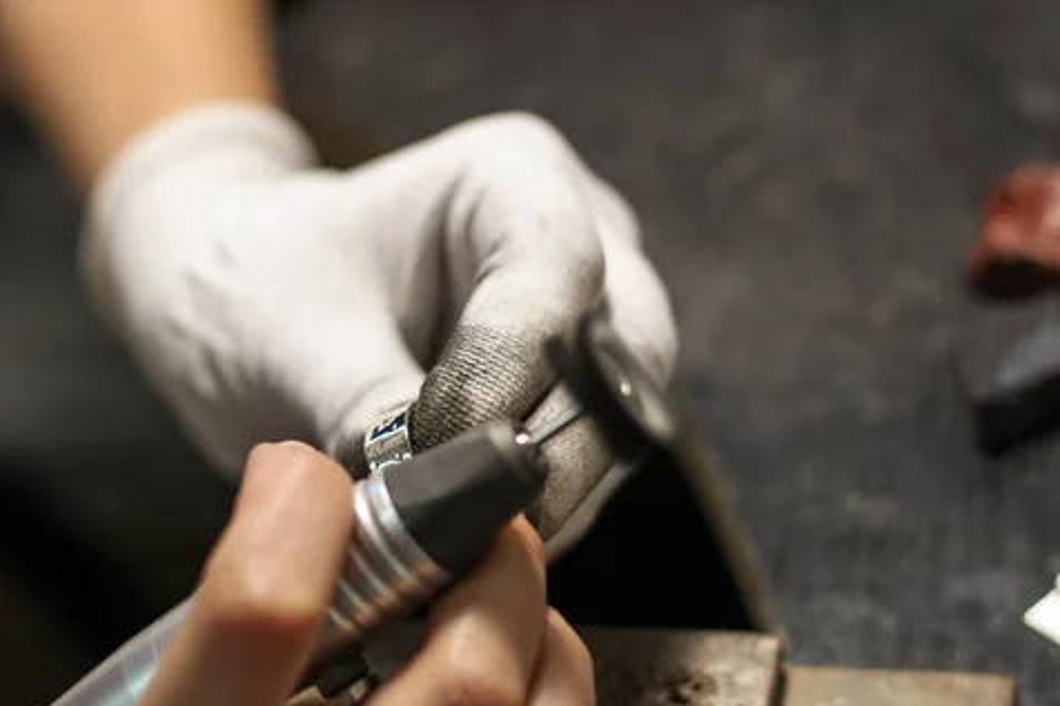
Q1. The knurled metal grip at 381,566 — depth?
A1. About 383 mm.

